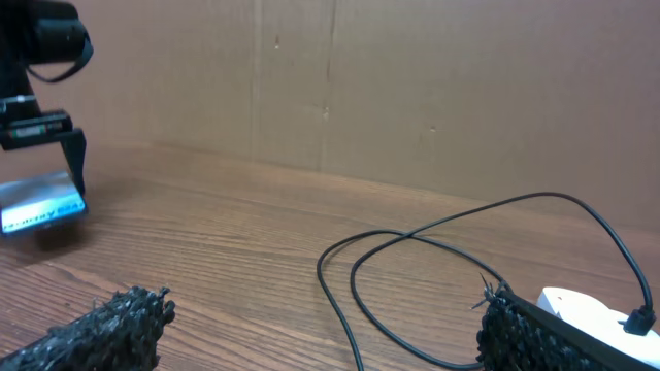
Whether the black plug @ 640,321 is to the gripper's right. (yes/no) yes
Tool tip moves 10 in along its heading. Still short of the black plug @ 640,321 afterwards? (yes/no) no
